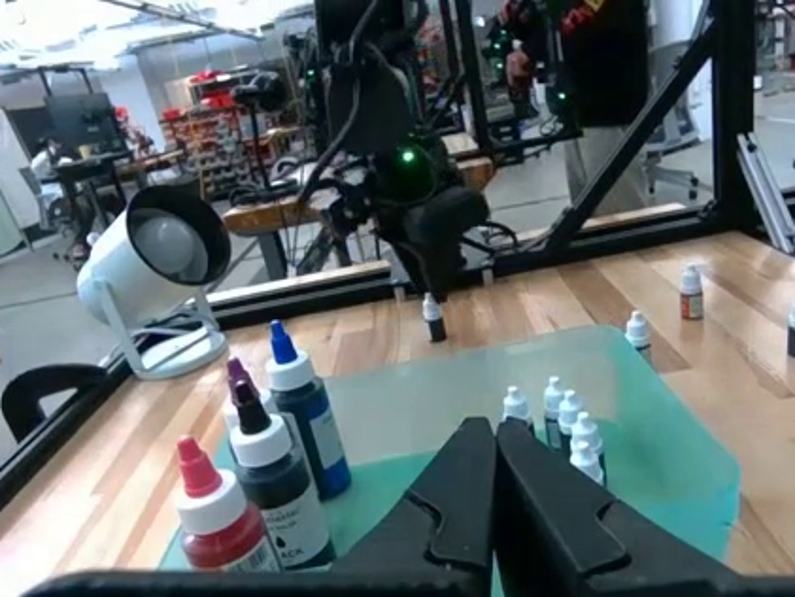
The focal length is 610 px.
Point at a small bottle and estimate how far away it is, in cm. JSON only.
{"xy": [223, 541], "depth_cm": 25.1}
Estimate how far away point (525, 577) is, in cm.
8.0
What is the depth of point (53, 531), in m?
0.437
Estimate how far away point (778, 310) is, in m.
0.539
